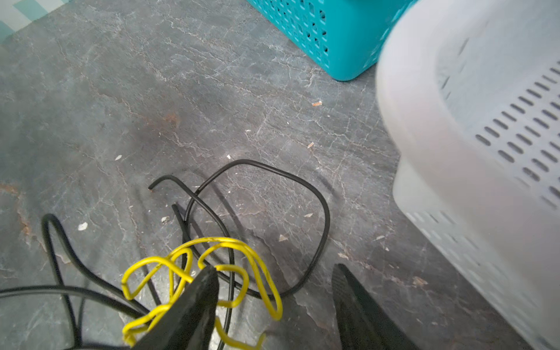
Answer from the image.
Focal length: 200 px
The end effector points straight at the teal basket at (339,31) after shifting 4.2 cm to the right and 10.4 cm up.
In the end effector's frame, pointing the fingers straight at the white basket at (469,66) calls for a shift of 8.4 cm to the right and 8.6 cm up.
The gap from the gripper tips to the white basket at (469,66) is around 12.3 cm.
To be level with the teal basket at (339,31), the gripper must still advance 8.4 cm.
